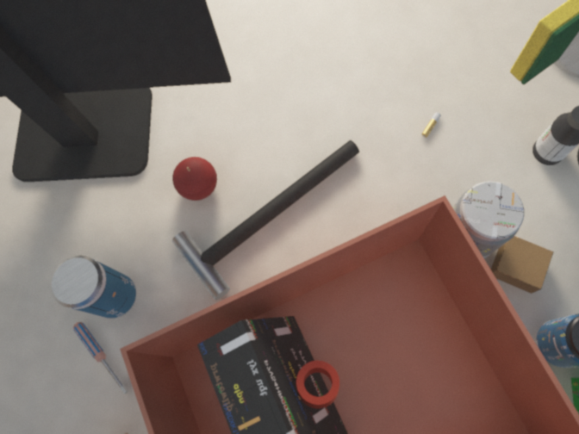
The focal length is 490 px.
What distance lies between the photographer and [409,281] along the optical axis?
70.2 centimetres

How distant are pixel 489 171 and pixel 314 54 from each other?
34.5cm

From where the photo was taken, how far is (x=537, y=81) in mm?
787

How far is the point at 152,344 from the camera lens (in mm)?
561

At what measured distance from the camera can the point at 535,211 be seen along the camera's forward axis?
72.2cm

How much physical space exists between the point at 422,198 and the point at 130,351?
459mm

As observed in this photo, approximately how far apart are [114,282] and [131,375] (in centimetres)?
16.2

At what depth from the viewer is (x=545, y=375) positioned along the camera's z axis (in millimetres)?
504

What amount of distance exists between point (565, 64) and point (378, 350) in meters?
0.54

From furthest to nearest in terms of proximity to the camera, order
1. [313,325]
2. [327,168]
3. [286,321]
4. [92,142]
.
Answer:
[92,142] > [327,168] > [313,325] > [286,321]

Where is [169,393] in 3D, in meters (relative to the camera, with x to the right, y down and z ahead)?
(-0.148, 0.218, 0.610)

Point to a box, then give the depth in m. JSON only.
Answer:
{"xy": [522, 264], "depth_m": 0.664}

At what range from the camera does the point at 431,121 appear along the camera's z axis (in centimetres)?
76.8

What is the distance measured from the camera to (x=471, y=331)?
0.67 m

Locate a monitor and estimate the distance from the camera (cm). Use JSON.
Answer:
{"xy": [67, 60], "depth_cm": 63.3}

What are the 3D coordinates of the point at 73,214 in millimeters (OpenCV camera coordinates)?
(-336, -3, 776)

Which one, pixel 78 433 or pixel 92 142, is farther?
pixel 92 142

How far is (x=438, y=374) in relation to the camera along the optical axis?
0.66m
